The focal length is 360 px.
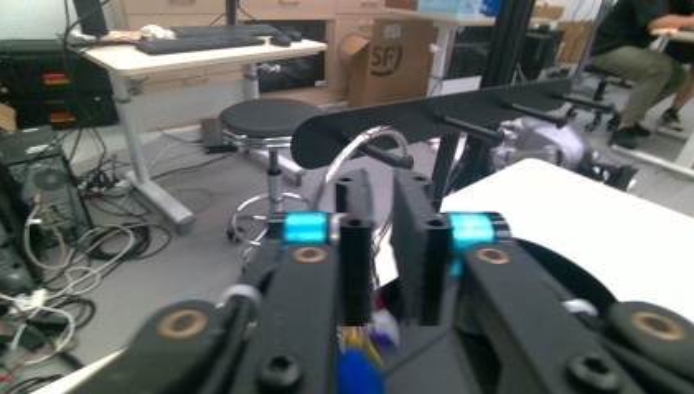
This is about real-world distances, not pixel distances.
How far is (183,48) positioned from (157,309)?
0.842 metres

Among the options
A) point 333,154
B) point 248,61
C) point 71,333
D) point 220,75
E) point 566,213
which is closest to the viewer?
point 333,154

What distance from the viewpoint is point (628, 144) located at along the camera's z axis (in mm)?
2336

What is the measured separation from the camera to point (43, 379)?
876 millimetres

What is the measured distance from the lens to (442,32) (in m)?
1.981

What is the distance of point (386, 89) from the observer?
251.2 cm

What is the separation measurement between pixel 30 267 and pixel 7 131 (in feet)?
1.812

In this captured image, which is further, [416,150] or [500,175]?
[416,150]

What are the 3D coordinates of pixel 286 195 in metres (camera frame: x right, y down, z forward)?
(-0.246, -0.007, 1.447)

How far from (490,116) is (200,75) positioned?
158.8 centimetres

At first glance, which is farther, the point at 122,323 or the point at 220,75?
the point at 220,75

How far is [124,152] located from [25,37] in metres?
0.775

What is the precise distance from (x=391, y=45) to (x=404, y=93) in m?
0.358

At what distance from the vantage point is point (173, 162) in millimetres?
1851

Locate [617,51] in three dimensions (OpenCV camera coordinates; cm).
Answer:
(175.7, -94.3, 230.1)

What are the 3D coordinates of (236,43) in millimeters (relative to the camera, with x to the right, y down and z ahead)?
(-400, -555, 1291)

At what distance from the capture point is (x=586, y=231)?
44.1cm

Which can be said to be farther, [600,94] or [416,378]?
[600,94]

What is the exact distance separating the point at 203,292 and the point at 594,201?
1066mm

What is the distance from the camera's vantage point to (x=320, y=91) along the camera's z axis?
2717 millimetres

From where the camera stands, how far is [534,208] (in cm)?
48.2

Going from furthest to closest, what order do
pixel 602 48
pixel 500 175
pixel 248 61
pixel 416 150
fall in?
pixel 602 48 > pixel 416 150 > pixel 248 61 > pixel 500 175

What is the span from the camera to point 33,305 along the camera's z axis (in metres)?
1.028
